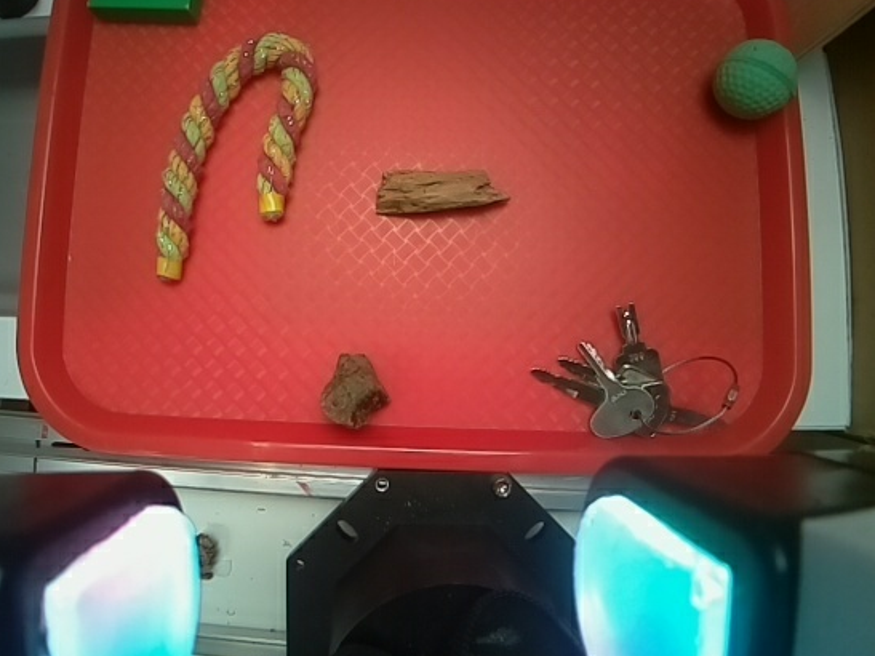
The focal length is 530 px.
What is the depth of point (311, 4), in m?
0.303
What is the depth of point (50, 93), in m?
0.289
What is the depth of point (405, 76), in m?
0.297
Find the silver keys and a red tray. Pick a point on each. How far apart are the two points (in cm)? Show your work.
Silver keys: pixel (618, 386), depth ≈ 26.6 cm
Red tray: pixel (584, 103), depth ≈ 29.3 cm
Offset in the image plane ≈ 15.7 cm
Depth offset = 29.3 - 26.6 = 2.7 cm
Total distance = √(offset in the image plane² + depth offset²) = √(15.7² + 2.7²) = 15.9 cm
